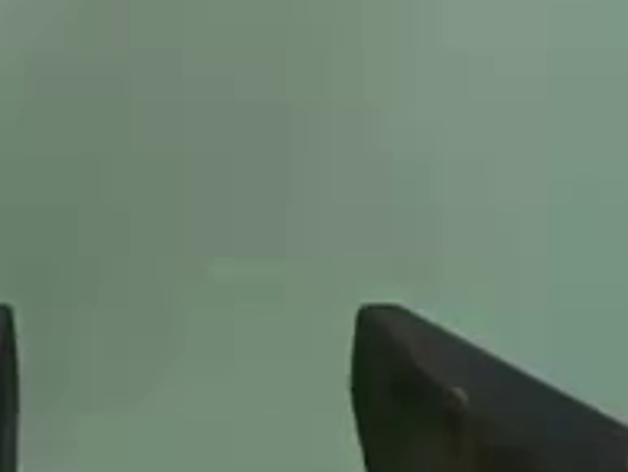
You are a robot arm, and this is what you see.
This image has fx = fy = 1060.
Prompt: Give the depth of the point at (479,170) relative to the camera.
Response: 327 millimetres

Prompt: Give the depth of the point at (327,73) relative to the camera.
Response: 333 millimetres

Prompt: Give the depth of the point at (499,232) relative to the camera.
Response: 316 millimetres

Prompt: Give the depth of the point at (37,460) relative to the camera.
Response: 248 millimetres

